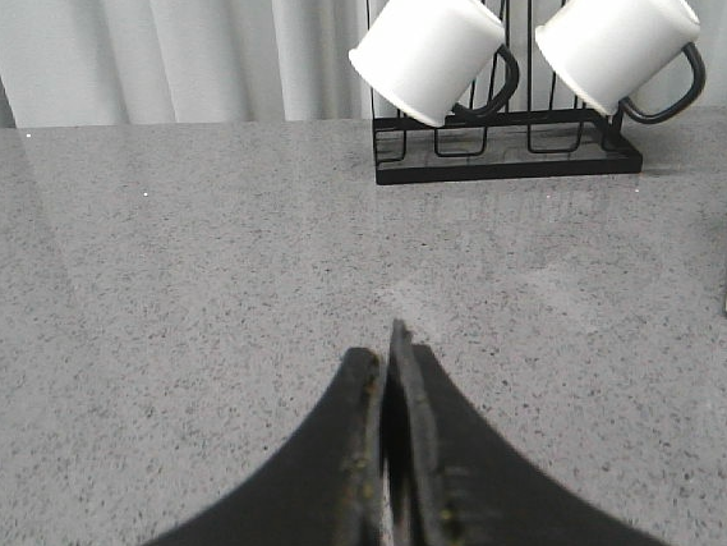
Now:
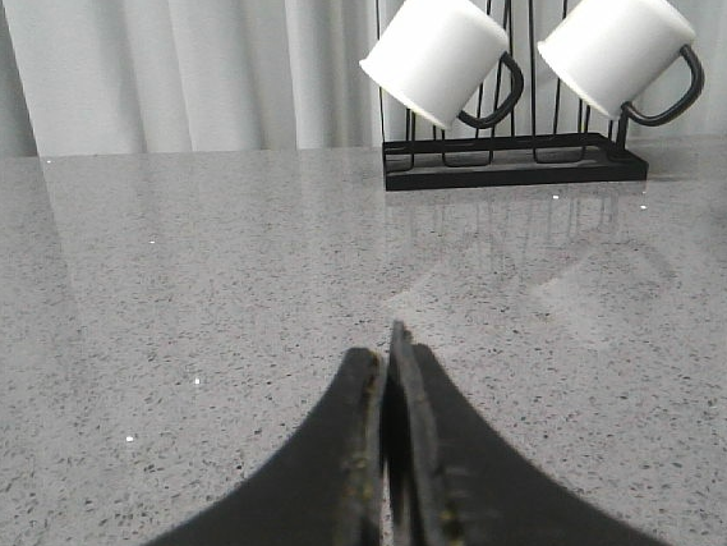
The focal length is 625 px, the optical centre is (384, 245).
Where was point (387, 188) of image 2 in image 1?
[378, 181]
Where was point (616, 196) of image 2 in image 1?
[608, 196]
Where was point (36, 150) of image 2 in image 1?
[13, 121]
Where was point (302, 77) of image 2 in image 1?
[288, 46]
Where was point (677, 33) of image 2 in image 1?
[680, 32]
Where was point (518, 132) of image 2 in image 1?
[512, 110]
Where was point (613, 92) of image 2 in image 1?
[610, 91]
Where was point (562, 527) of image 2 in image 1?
on the gripper
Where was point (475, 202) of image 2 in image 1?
[466, 202]
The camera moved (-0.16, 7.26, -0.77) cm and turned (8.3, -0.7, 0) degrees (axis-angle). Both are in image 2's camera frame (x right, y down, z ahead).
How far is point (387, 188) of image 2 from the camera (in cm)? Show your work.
Same point in image 1: (378, 181)
Lens distortion: small
Without the rotation = (378, 181) rotated by (-8.3, 0.7, 0) degrees = (386, 272)
Parallax in y = 272 - 188 = 84 px
Pixels from centre = 272 - 245 = 27 px
Depth = (focal length · move down - pixels from centre · move ahead) / parallax = (625 · 7.26 - 27 · (-0.77)) / 84 = (4537.5 - (-20.79)) / 84 = 4558.29 / 84 = 54.3 cm
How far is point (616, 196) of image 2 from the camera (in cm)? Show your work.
Same point in image 1: (608, 196)
Lens distortion: small
Without the rotation = (608, 196) rotated by (-8.3, 0.7, 0) degrees = (616, 287)
Parallax in y = 287 - 196 = 91 px
Pixels from centre = 287 - 245 = 42 px
Depth = (focal length · move down - pixels from centre · move ahead) / parallax = (625 · 7.26 - 42 · (-0.77)) / 91 = (4537.5 - (-32.34)) / 91 = 4569.84 / 91 = 50.2 cm
